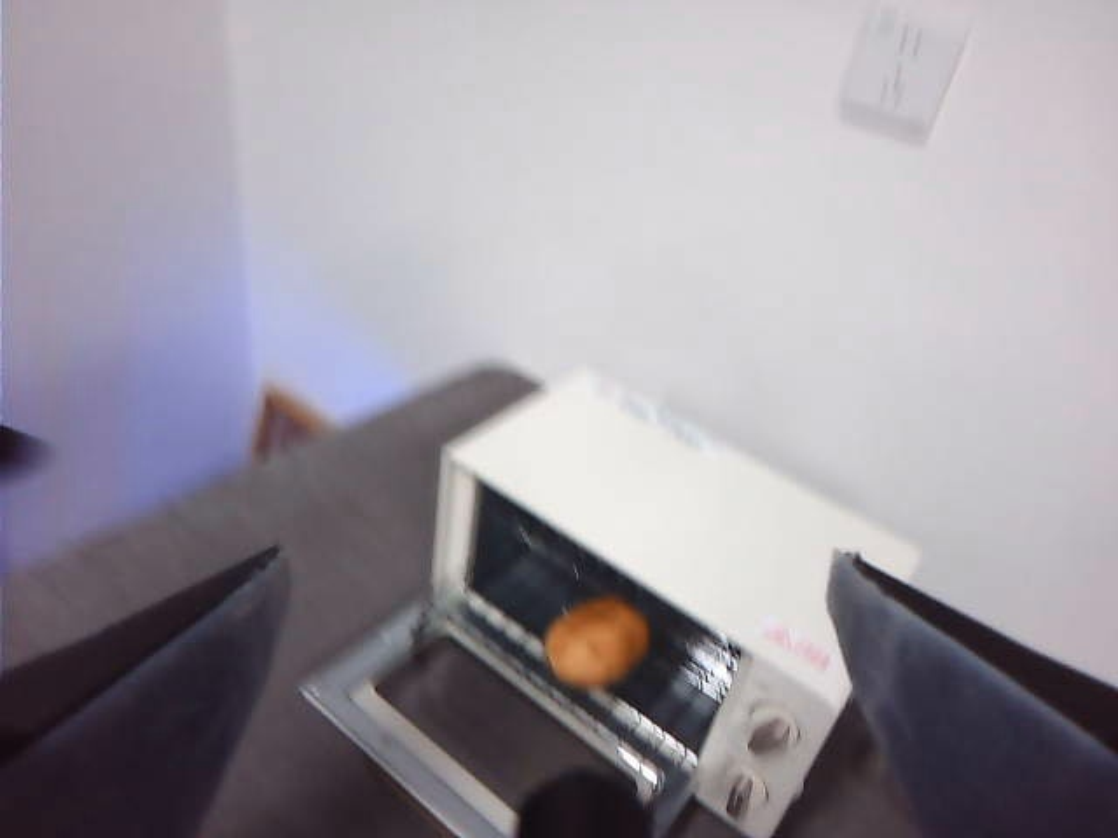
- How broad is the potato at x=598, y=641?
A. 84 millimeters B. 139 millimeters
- A.
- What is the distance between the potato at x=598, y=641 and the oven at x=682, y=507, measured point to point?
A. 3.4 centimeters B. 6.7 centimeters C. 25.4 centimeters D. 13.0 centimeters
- D.
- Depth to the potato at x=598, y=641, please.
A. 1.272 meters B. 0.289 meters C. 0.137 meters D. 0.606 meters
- D.
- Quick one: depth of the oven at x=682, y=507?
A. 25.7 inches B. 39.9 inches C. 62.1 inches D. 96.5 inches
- A.
